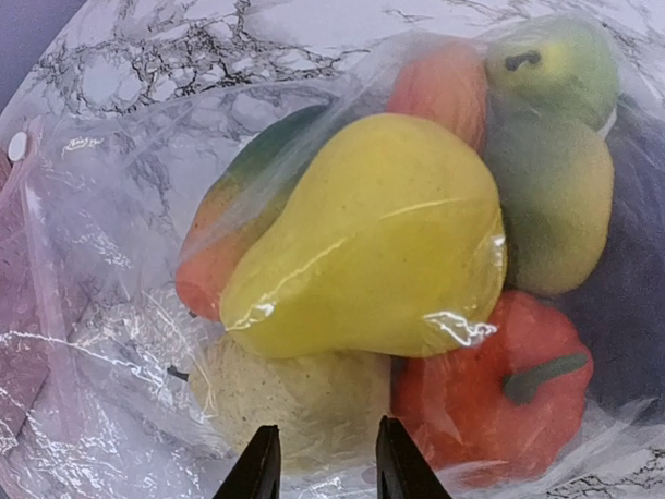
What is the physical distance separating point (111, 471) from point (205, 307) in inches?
6.13

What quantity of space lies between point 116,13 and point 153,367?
383mm

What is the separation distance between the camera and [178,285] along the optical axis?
5.66 inches

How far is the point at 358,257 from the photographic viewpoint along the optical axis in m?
0.091

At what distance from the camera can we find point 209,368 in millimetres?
136

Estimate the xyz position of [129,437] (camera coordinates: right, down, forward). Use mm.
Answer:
(-124, 116, 188)

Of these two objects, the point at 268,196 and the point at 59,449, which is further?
the point at 59,449

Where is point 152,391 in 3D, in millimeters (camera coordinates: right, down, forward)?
(-106, 84, 193)

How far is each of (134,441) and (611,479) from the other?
0.890 feet

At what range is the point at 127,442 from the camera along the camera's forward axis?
7.36 inches

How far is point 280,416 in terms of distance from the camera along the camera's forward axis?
11.8cm

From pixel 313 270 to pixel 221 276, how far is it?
6.0 cm

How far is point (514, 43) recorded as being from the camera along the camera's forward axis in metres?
0.206

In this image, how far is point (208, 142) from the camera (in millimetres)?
230

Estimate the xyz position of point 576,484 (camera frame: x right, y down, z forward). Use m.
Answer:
(0.124, 0.118, 0.136)

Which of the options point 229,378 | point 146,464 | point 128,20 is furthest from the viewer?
point 128,20

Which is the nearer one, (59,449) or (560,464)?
(560,464)

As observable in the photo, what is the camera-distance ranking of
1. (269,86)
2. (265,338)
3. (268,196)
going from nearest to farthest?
(265,338), (268,196), (269,86)

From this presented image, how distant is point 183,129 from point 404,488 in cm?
24.7

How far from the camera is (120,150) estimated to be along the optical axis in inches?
9.74

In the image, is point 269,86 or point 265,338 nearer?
point 265,338

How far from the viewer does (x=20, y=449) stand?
200 millimetres

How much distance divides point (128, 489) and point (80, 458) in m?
0.047
